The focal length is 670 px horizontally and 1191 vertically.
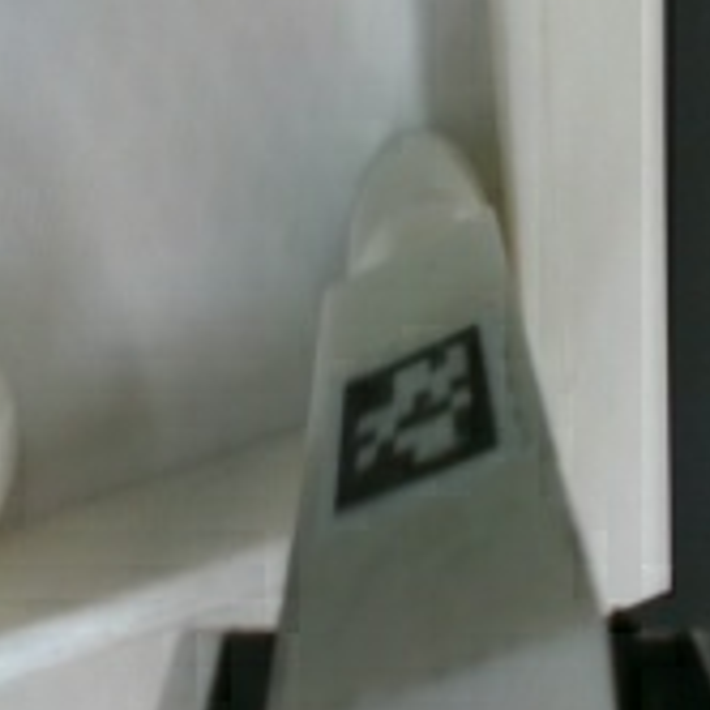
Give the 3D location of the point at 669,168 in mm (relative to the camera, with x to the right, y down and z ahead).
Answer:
(72, -24, 149)

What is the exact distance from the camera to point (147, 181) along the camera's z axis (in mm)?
153

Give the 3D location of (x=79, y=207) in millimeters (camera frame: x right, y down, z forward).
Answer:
(-61, -18, 155)

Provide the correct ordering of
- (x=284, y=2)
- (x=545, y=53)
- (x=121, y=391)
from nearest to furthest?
1. (x=545, y=53)
2. (x=284, y=2)
3. (x=121, y=391)

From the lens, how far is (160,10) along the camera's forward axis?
14.3 cm

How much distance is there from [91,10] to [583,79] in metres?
0.099

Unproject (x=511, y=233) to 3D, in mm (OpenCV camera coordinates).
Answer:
(30, -13, 130)

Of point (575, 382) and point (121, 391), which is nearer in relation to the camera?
point (575, 382)

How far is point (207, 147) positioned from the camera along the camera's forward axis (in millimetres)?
150

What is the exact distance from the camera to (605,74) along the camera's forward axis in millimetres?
117

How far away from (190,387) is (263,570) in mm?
36

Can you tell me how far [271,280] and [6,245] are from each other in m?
0.058

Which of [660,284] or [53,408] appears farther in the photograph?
[53,408]

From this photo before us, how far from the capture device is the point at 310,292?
6.21 inches

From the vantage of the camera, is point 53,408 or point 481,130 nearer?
point 481,130

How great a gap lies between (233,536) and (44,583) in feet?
0.144

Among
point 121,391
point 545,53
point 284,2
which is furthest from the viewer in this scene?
point 121,391

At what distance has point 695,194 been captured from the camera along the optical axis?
15.0 cm

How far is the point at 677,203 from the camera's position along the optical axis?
0.151m

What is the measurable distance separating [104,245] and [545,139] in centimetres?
9.8

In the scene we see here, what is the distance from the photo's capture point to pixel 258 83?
0.146 meters

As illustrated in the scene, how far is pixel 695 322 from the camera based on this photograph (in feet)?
0.519
